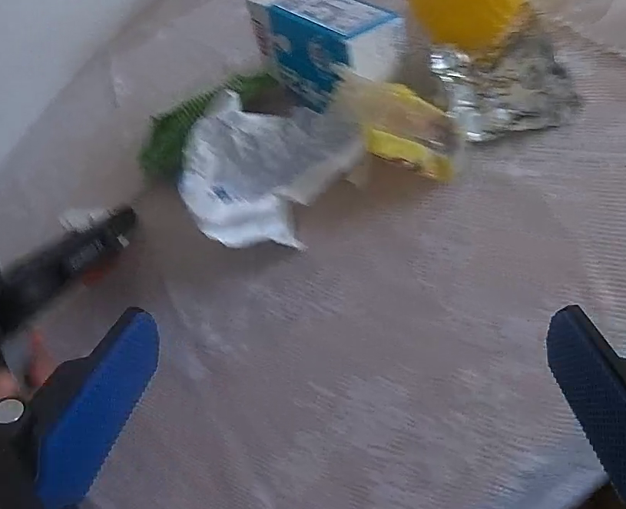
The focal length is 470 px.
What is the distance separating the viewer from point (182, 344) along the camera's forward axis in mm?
275

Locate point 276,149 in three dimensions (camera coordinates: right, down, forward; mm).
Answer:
(-18, -50, 224)

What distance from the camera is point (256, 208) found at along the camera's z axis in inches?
8.44

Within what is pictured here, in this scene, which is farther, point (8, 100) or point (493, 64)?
point (8, 100)

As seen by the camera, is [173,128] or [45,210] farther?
[45,210]

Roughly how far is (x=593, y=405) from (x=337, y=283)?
170mm

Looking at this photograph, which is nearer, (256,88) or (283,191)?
(283,191)

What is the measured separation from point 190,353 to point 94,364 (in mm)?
184

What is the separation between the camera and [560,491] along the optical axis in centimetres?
16.9

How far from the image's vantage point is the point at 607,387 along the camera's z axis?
0.079 meters

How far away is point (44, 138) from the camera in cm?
47.2

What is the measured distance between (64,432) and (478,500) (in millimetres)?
171

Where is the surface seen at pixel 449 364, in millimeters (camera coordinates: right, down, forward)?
(61, 51, 206)

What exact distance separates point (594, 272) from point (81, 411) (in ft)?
0.669

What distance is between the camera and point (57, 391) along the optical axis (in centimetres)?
8.2

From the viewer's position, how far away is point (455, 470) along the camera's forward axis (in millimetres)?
187

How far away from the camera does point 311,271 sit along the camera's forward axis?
0.256 m

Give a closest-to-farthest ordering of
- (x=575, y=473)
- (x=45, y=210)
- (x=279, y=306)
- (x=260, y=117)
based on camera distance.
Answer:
(x=575, y=473)
(x=260, y=117)
(x=279, y=306)
(x=45, y=210)

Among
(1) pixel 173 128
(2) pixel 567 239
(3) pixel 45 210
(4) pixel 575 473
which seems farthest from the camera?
(3) pixel 45 210

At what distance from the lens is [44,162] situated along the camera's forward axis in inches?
17.56

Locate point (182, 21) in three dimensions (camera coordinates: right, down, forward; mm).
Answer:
(-139, -232, 430)

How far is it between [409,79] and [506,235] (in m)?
0.099

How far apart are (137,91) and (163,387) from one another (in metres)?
0.283
